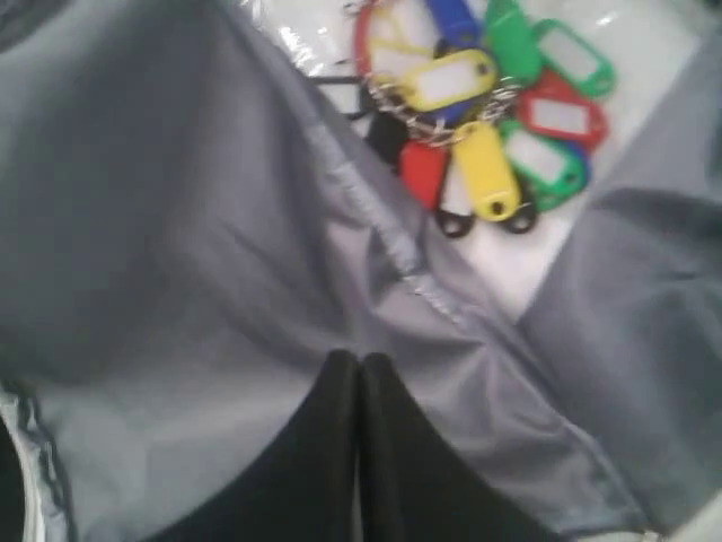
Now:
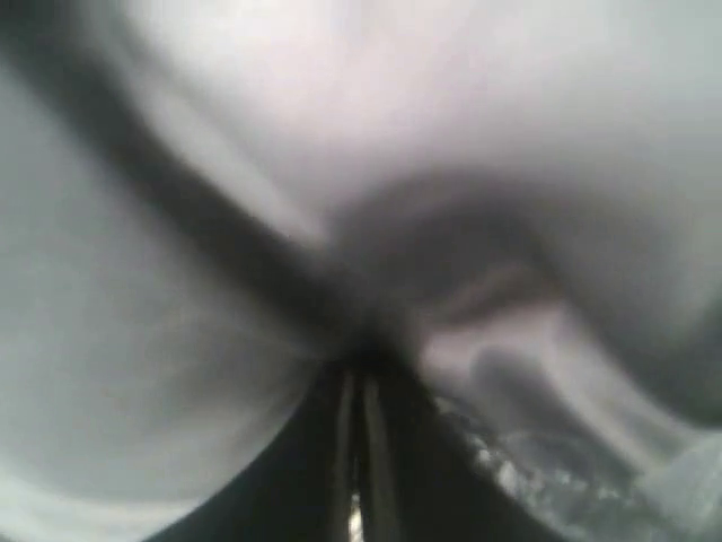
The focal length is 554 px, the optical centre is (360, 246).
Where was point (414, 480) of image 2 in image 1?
on the gripper
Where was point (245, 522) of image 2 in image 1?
on the gripper
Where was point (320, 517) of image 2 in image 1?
on the gripper
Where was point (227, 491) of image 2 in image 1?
on the gripper
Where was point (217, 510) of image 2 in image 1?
on the gripper
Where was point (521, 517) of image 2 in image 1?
on the gripper
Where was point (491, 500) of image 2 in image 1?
on the gripper
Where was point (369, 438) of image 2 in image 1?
on the gripper
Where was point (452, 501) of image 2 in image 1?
on the gripper
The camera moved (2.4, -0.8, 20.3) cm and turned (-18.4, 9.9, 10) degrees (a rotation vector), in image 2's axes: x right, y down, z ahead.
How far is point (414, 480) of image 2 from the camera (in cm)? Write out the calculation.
Same point in image 1: it moves with the camera, so can't triangulate
Depth ≈ 7.2 cm
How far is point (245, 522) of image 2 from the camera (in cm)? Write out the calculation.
Same point in image 1: it moves with the camera, so can't triangulate
Depth ≈ 6.0 cm
